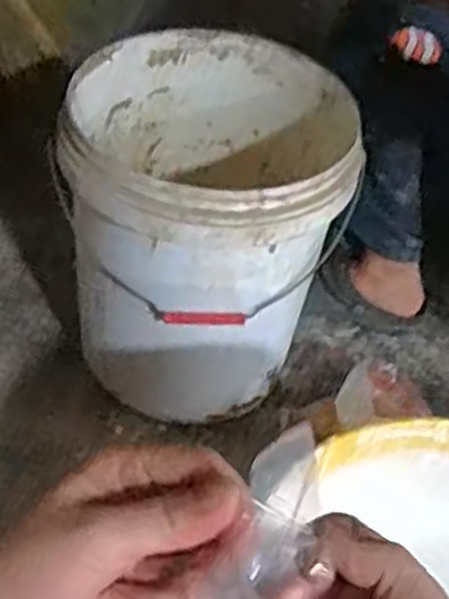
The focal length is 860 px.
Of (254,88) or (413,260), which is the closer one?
(254,88)

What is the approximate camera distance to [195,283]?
2.921 ft

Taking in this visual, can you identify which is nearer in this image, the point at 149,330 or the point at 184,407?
the point at 149,330

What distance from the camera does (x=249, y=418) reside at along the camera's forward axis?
1.06m

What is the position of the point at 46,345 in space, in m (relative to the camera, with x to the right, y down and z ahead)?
(-0.231, 0.060, 1.112)

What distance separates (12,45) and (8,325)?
0.44 meters

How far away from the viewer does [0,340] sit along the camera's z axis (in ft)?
3.65

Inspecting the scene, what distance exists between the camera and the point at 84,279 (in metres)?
1.00

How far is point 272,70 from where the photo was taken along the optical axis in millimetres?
1041

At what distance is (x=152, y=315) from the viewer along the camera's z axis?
0.93 meters

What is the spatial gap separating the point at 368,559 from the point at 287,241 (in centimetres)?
58.6

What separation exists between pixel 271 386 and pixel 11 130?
22.78 inches

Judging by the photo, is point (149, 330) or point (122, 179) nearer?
point (122, 179)

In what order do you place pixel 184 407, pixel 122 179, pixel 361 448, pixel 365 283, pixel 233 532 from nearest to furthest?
1. pixel 233 532
2. pixel 361 448
3. pixel 122 179
4. pixel 184 407
5. pixel 365 283

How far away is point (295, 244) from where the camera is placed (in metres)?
0.88

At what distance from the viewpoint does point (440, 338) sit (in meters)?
1.22

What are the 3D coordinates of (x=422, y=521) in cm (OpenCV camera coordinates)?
(15.0, 16.8, 65.4)

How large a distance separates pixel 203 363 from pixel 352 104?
326 millimetres

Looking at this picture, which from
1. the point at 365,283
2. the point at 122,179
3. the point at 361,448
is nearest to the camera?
the point at 361,448

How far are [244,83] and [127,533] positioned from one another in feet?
2.74

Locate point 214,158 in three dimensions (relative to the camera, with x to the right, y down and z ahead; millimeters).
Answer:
(-14, -177, 1114)

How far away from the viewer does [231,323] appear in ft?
3.06

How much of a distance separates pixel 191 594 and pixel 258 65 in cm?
81.5
